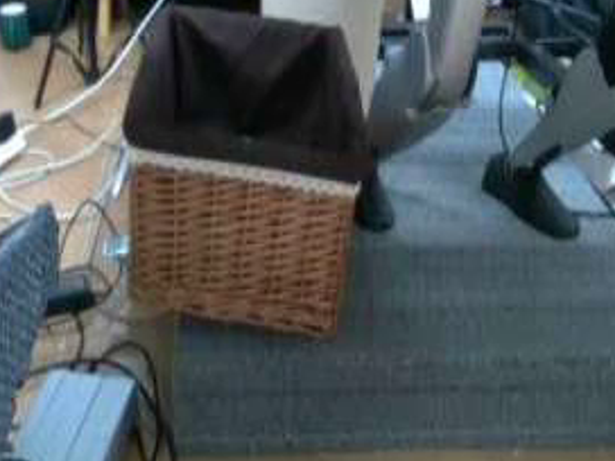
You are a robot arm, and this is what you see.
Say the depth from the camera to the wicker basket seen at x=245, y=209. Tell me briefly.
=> 96.5 cm, roughly.
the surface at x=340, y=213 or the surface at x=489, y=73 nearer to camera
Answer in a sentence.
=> The surface at x=340, y=213 is closer.
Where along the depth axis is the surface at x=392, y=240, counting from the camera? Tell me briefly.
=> Estimated at 125.0 cm.
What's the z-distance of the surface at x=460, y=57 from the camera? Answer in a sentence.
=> The surface at x=460, y=57 sits about 104.1 cm away.
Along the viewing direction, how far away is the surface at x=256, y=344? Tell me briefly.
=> 101.9 cm.
